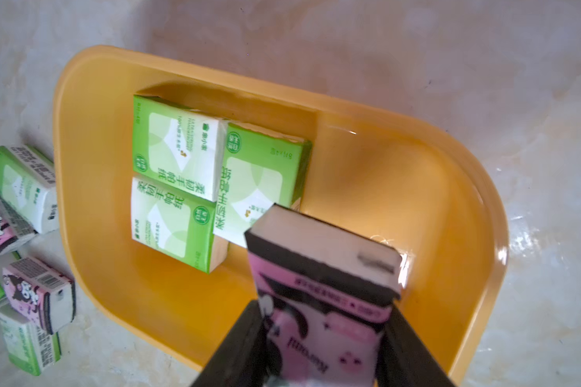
Query: Determine the vertical component, in the gripper camera image, of the pink packet seen at column 320, row 263's offset from the gripper's pointing line.
a: up 3.5 centimeters
b: down 3.5 centimeters
Result: a
Query: Is the storage box seen at column 101, row 222 leftward or rightward of the gripper?
a: left
b: right
Result: a
Query: How far ahead of your fingertips is the storage box seen at column 101, row 222, counting only the way the gripper faces?
a: 14.1 centimeters
b: 22.4 centimeters
c: 8.9 centimeters
d: 5.6 centimeters
Result: c
Query: side-to-side offset of the pink packet seen at column 320, row 263 from fingertips
Give it in cm.
Result: right 0.1 centimeters
